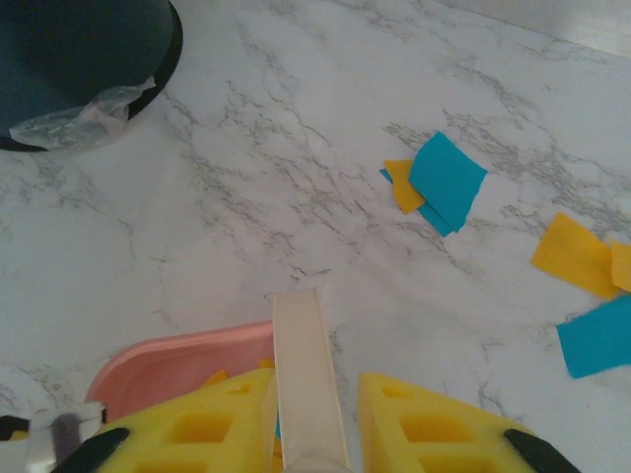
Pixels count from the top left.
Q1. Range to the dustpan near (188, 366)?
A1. 25.4 cm or so.

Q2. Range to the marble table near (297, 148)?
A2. 32.9 cm or so.

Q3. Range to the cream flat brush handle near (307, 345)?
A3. 9.3 cm or so.

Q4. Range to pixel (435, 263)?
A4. 28.4 cm or so.

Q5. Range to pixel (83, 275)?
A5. 29.2 cm or so.

